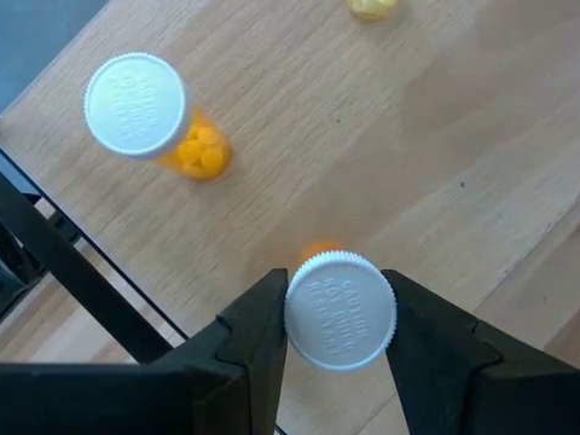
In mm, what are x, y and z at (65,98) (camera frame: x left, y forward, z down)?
(94, 167, -50)

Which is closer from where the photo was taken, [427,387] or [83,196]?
[427,387]

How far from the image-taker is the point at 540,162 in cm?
14.8

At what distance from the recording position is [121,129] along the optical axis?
10.0cm

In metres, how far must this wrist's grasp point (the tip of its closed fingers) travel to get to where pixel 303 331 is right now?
0.020

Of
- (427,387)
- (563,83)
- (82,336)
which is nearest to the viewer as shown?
(427,387)

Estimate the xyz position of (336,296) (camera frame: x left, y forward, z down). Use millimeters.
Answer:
(-11, 93, 19)

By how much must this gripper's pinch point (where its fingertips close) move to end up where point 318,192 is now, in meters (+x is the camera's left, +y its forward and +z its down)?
(0.003, 0.047, -0.030)

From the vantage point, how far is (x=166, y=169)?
162 millimetres

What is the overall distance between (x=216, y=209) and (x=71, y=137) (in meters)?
0.069

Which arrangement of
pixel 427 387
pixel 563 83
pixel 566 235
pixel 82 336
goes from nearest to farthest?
1. pixel 427 387
2. pixel 563 83
3. pixel 566 235
4. pixel 82 336

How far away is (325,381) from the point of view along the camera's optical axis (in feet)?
0.501

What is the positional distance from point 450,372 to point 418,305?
0.017m

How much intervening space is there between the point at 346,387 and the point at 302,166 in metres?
0.089

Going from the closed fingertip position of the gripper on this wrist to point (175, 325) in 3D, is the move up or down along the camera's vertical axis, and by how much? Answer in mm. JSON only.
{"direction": "down", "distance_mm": 24}

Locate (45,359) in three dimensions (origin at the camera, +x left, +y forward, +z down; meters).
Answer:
(0.193, 0.313, 0.112)

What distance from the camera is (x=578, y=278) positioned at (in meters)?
0.283

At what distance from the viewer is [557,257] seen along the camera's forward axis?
0.936 ft

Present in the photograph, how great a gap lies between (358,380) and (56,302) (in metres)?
0.270

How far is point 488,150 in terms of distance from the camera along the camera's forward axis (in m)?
0.150

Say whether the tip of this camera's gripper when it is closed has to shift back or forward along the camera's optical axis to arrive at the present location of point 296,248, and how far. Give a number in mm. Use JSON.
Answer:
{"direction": "forward", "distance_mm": 47}

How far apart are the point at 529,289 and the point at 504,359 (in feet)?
0.893

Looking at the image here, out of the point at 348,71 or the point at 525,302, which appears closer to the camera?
the point at 348,71

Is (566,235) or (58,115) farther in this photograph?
(566,235)

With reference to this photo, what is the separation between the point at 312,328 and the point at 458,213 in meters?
0.088

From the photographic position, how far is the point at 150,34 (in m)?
0.165

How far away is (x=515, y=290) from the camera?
0.287 meters
